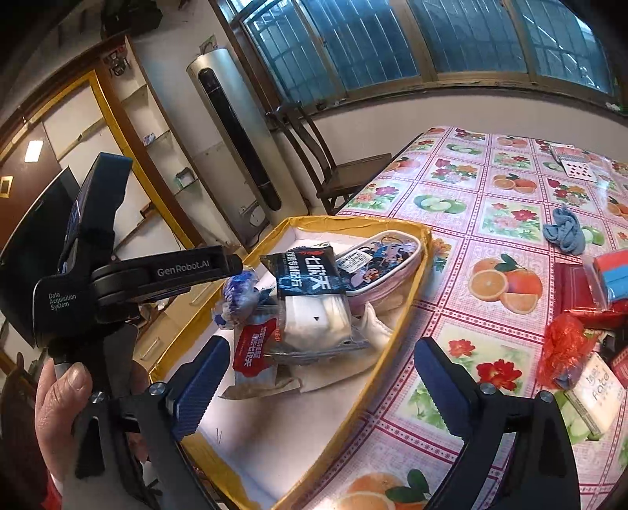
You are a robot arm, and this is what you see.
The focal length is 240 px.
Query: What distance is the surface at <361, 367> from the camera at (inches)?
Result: Around 7.3 inches
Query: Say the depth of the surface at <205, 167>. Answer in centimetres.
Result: Around 174.6 centimetres
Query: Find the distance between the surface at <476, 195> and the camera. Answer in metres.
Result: Around 0.326 metres
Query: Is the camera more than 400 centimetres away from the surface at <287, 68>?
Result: No
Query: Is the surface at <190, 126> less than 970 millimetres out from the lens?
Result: No
